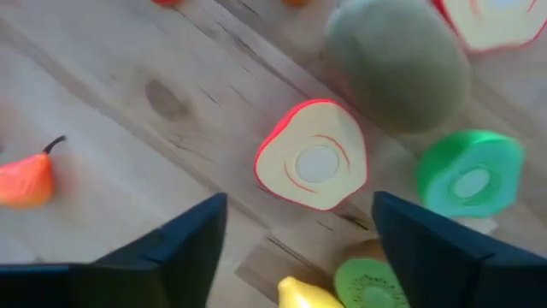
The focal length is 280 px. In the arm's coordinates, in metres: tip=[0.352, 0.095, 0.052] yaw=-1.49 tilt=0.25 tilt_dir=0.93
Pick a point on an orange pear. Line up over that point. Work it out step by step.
Orange pear: pixel (26, 179)
Going straight down, the gripper lands at: (311, 177)
Offset right in the picture ≈ -0.173 m
Offset up in the picture ≈ -0.009 m
Picture right, in the arm's axes = (cos(yaw), sin(yaw)) = (cos(-1.49), sin(-1.49)) = (0.081, -0.997)
Picture up, in the arm's axes = (-sin(yaw), cos(yaw)) = (0.997, 0.081)
Move = offset right × picture right + offset up × picture up = -0.173 × (0.081, -0.997) + (-0.009) × (0.997, 0.081) = (-0.023, 0.172) m
Goal = tip + move = (0.352, 0.095) + (-0.023, 0.172) = (0.329, 0.267) m
Length of the move = √((-0.023)² + 0.172²) = 0.174 m
Lined up already (within 0.02 m)? 0.174 ≥ 0.02, so no
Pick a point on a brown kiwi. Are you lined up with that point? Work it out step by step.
Brown kiwi: pixel (397, 63)
Going straight down, the gripper lands at: (311, 177)
Offset right in the picture ≈ 0.034 m
Offset up in the picture ≈ 0.053 m
Picture right, in the arm's axes = (cos(yaw), sin(yaw)) = (cos(-1.49), sin(-1.49)) = (0.081, -0.997)
Picture up, in the arm's axes = (-sin(yaw), cos(yaw)) = (0.997, 0.081)
Move = offset right × picture right + offset up × picture up = 0.034 × (0.081, -0.997) + 0.053 × (0.997, 0.081) = (0.056, -0.030) m
Goal = tip + move = (0.352, 0.095) + (0.056, -0.030) = (0.408, 0.065) m
Length of the move = √(0.056² + (-0.030)²) = 0.064 m
Lined up (within 0.02 m)? 0.064 ≥ 0.02, so no
